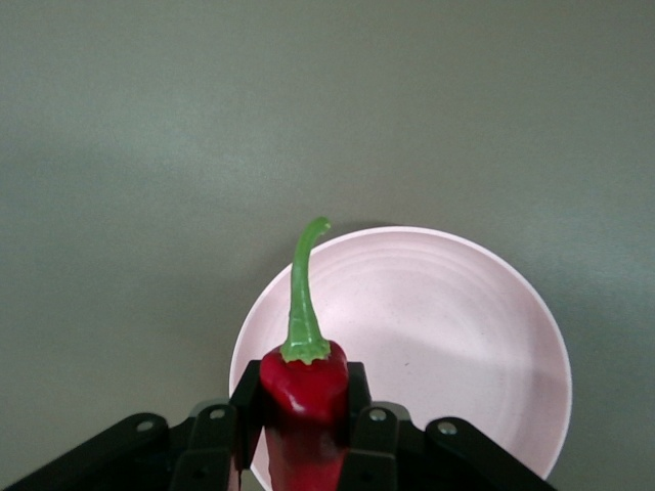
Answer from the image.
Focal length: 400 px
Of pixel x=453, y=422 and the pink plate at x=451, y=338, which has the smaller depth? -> pixel x=453, y=422
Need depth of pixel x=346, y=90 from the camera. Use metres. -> approx. 0.246 m
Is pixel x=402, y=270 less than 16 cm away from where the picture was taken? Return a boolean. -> false
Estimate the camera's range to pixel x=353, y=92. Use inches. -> approx. 9.7 in
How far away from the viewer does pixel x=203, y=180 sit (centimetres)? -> approx. 25.5 cm
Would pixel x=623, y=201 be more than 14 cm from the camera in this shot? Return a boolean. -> true
